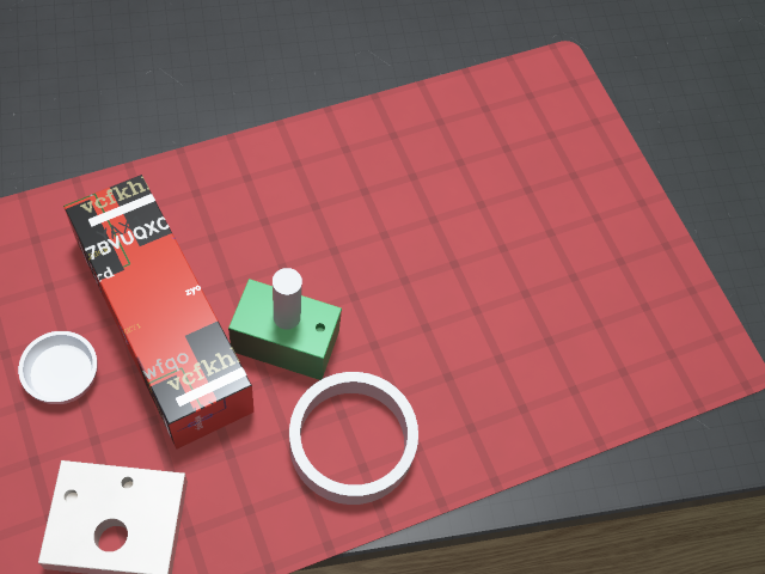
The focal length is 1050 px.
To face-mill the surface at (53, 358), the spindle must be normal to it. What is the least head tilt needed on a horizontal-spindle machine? 90 deg
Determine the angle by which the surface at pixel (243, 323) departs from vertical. 90 deg
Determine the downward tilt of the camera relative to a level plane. 64 deg
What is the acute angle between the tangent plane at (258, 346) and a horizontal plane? 90 deg
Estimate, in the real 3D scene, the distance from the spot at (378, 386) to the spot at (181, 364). 14 centimeters
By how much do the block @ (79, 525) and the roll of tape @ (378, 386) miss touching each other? 7 centimeters
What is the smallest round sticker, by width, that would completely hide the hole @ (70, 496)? 1 centimeter
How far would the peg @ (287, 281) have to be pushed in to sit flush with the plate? 6 centimeters
